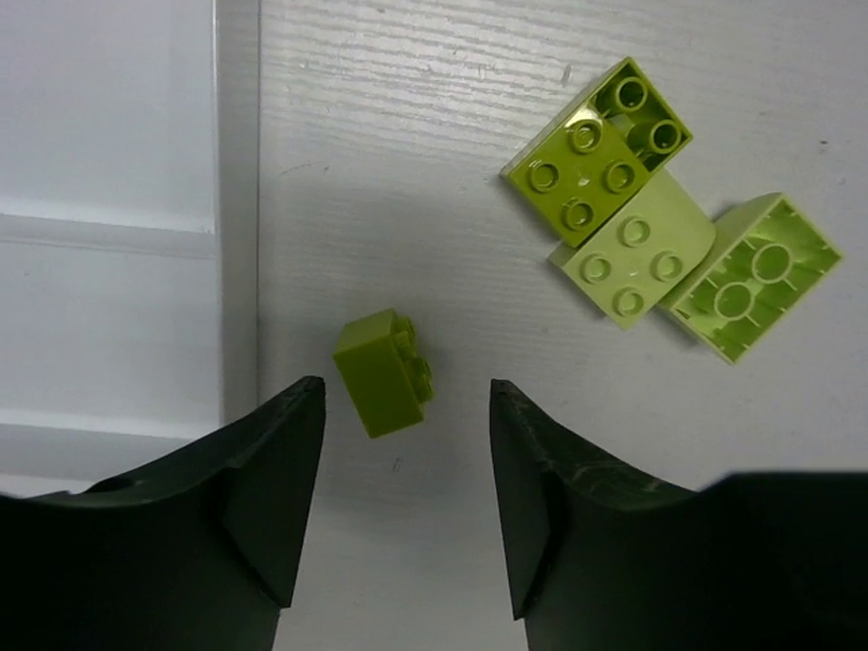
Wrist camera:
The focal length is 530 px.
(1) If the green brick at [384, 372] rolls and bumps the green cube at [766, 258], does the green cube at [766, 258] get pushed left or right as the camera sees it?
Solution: right
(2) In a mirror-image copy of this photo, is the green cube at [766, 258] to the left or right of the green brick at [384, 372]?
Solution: left
